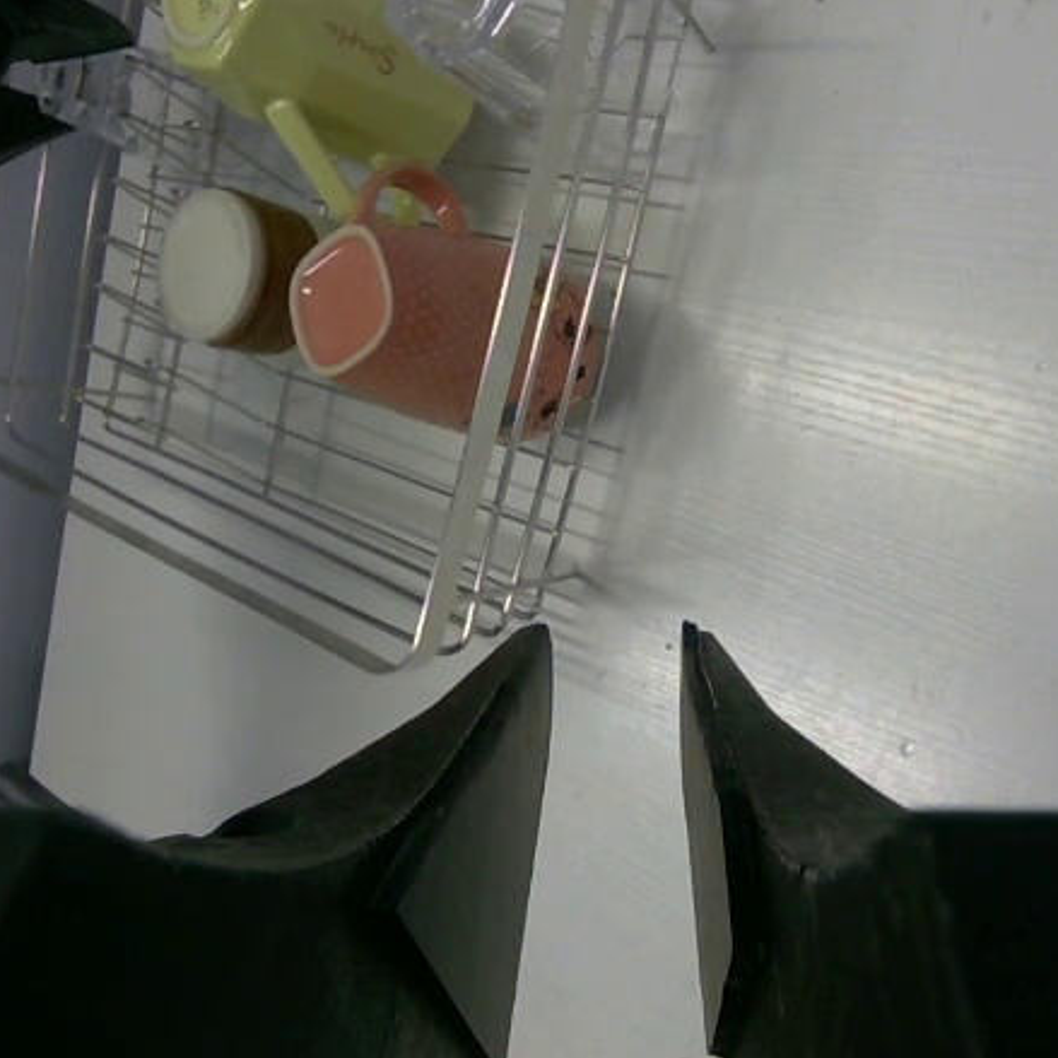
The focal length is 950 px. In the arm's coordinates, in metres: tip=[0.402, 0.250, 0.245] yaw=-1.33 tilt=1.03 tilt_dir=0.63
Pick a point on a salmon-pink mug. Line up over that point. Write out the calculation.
Salmon-pink mug: pixel (394, 302)
Where the gripper would land: (978, 601)
Gap right in the picture ~ -0.158 m
Gap up in the picture ~ 0.103 m
Picture right, in the arm's axes = (cos(yaw), sin(yaw)) = (cos(-1.33), sin(-1.33)) = (0.238, -0.971)
Picture up, in the arm's axes = (-sin(yaw), cos(yaw)) = (0.971, 0.238)
Move = gap right * picture right + gap up * picture up = -0.158 * (0.238, -0.971) + 0.103 * (0.971, 0.238) = (0.062, 0.178) m
Target = tip + move = (0.402, 0.250) + (0.062, 0.178) = (0.464, 0.428) m
Distance to move = sqrt(0.062**2 + 0.178**2) = 0.188 m
Lined up before moving (within 0.02 m)? 0.188 >= 0.02, so no
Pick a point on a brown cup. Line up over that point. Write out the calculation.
Brown cup: pixel (232, 249)
Where the gripper would land: (978, 601)
Gap right in the picture ~ -0.266 m
Gap up in the picture ~ 0.145 m
Picture right, in the arm's axes = (cos(yaw), sin(yaw)) = (cos(-1.33), sin(-1.33)) = (0.238, -0.971)
Picture up, in the arm's axes = (-sin(yaw), cos(yaw)) = (0.971, 0.238)
Move = gap right * picture right + gap up * picture up = -0.266 * (0.238, -0.971) + 0.145 * (0.971, 0.238) = (0.077, 0.293) m
Target = tip + move = (0.402, 0.250) + (0.077, 0.293) = (0.479, 0.543) m
Distance to move = sqrt(0.077**2 + 0.293**2) = 0.303 m
Lined up before moving (within 0.02 m)? 0.303 >= 0.02, so no
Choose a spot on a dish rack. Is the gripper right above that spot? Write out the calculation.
Dish rack: pixel (398, 538)
Where the gripper would land: (978, 601)
Gap right in the picture ~ -0.290 m
Gap up in the picture ~ 0.028 m
Picture right, in the arm's axes = (cos(yaw), sin(yaw)) = (cos(-1.33), sin(-1.33)) = (0.238, -0.971)
Picture up, in the arm's axes = (-sin(yaw), cos(yaw)) = (0.971, 0.238)
Move = gap right * picture right + gap up * picture up = -0.290 * (0.238, -0.971) + 0.028 * (0.971, 0.238) = (-0.042, 0.288) m
Target = tip + move = (0.402, 0.250) + (-0.042, 0.288) = (0.360, 0.538) m
Distance to move = sqrt((-0.042)**2 + 0.288**2) = 0.291 m
Lined up (within 0.02 m)? 0.291 >= 0.02, so no
